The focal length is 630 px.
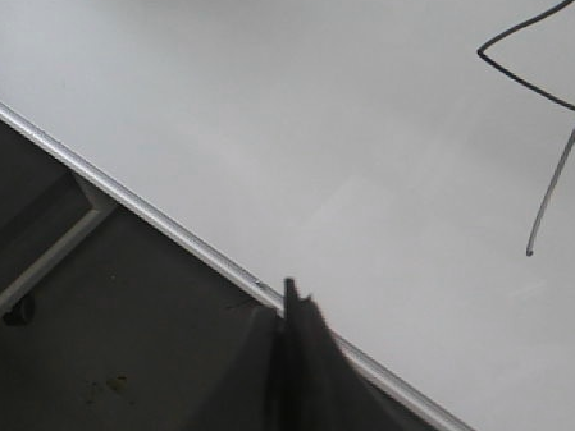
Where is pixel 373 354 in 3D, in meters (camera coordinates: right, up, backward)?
(0.062, -0.100, -0.464)

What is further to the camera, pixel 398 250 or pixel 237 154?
pixel 237 154

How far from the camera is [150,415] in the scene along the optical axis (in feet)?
3.83

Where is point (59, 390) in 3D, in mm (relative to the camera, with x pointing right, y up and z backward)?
(-430, -330, -1211)

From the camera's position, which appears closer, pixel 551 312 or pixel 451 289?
pixel 551 312

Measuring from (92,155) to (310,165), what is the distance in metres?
0.23

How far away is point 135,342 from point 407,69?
1002 millimetres

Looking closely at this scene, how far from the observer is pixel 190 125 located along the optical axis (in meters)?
0.49

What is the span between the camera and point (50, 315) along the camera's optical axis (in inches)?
50.64

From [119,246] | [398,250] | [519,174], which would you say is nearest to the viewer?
[519,174]

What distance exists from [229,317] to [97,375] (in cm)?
27.0

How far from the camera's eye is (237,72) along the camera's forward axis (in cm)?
44.2

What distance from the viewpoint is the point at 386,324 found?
44.7 cm

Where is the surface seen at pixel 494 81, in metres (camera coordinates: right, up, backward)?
(0.114, 0.074, -0.346)

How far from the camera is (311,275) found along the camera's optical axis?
1.540 feet

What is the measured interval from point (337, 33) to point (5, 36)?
1.162 feet

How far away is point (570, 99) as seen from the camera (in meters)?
0.33

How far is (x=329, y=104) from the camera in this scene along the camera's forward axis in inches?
16.12

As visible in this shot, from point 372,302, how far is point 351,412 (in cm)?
37.4

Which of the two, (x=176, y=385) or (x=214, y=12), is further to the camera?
(x=176, y=385)

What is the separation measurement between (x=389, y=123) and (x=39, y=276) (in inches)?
41.38

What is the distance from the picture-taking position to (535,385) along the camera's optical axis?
397 mm

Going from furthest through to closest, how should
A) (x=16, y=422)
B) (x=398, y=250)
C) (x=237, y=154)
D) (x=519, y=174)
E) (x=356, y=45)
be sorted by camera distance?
1. (x=16, y=422)
2. (x=237, y=154)
3. (x=398, y=250)
4. (x=356, y=45)
5. (x=519, y=174)
